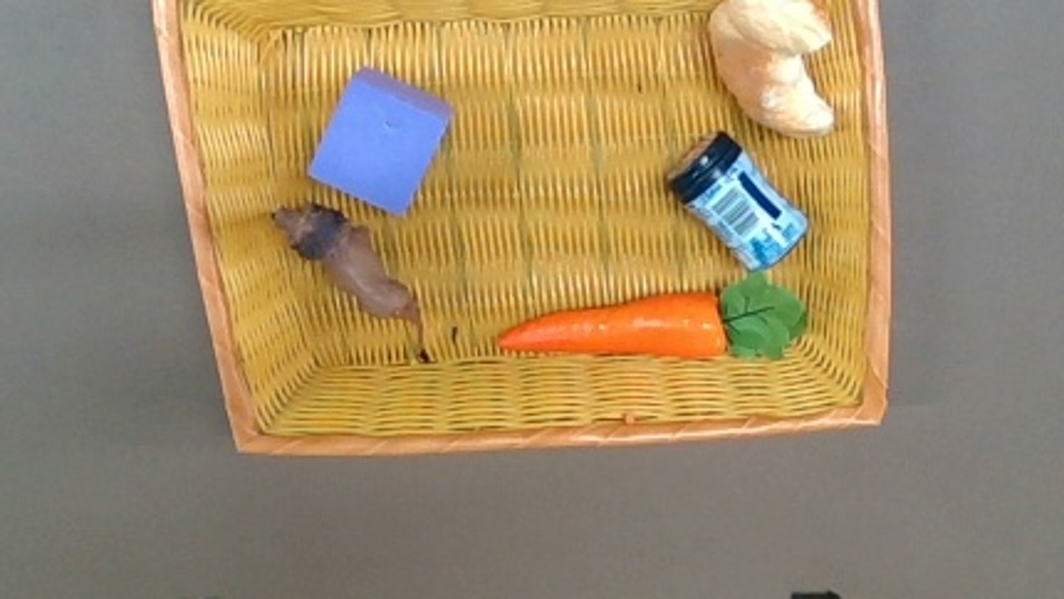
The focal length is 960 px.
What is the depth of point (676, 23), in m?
0.569
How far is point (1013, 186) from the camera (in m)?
0.596
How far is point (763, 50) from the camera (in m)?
0.515
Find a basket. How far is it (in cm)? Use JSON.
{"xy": [565, 58], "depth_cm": 57.7}
